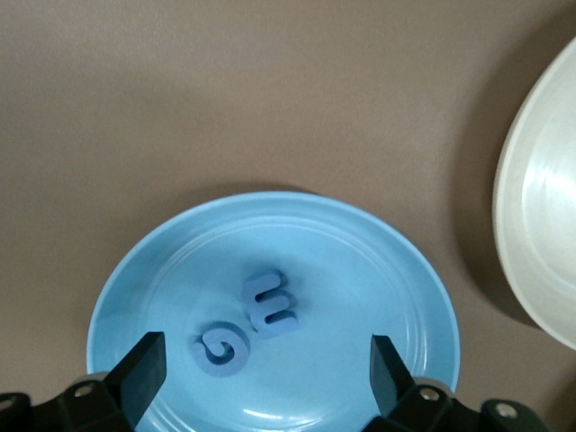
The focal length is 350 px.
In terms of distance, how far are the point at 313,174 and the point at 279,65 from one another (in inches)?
2.24

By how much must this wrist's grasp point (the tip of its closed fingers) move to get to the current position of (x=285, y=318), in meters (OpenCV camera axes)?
(0.007, -0.007, 0.031)

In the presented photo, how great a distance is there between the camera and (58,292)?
19.7cm

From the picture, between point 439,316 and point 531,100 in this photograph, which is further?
point 439,316

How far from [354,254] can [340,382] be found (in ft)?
0.274

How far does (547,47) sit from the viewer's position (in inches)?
6.84

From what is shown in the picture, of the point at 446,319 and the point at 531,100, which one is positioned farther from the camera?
the point at 446,319

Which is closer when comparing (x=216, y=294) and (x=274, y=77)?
(x=274, y=77)

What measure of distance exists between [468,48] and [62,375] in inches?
11.50

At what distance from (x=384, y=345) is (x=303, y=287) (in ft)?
0.218

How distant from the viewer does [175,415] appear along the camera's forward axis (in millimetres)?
209

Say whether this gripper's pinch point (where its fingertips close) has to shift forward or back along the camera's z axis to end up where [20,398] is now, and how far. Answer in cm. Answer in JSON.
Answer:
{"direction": "back", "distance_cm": 6.5}

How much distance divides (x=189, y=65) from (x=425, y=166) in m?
0.132

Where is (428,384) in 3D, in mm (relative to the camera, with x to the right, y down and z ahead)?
(46, 55, 115)

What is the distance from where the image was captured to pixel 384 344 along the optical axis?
5.46 inches

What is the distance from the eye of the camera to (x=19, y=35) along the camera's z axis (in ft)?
0.544

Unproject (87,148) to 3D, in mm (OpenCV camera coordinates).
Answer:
(-105, -37, 179)

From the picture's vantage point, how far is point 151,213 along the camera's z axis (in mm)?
188

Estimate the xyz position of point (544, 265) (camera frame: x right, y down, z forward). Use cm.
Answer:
(14.0, 2.5, 19.1)

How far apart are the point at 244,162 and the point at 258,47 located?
0.057 metres

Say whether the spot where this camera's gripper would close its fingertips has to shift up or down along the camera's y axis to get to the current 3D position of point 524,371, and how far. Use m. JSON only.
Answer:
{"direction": "down", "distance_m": 0.033}

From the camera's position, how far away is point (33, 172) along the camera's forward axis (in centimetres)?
18.1

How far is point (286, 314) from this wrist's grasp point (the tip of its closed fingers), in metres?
0.035

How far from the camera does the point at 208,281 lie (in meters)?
0.192

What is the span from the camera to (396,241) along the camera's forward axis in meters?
0.169
